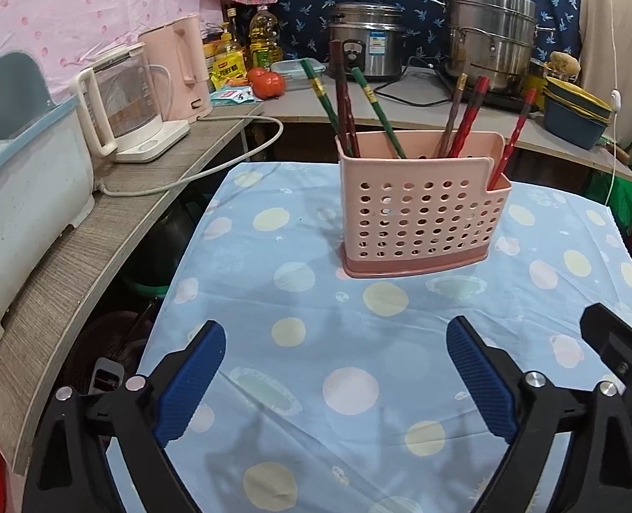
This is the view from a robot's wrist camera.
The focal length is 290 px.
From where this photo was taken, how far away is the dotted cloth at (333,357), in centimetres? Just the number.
26.4
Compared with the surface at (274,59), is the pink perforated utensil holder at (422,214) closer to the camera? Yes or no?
Yes
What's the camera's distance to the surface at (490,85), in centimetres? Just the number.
59.8
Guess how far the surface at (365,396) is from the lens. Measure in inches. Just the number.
9.2
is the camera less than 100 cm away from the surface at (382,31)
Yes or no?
Yes
